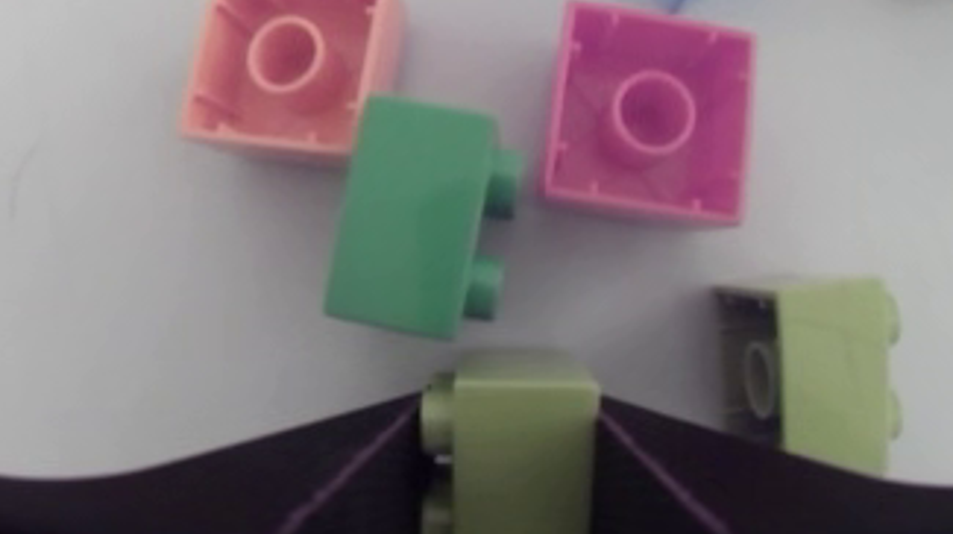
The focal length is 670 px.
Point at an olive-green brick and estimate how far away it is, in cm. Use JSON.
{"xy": [529, 529], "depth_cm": 8.6}
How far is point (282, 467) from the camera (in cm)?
6.2
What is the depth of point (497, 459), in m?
0.085
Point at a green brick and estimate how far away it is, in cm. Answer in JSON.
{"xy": [420, 215], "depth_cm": 8.9}
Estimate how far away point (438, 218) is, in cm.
8.9
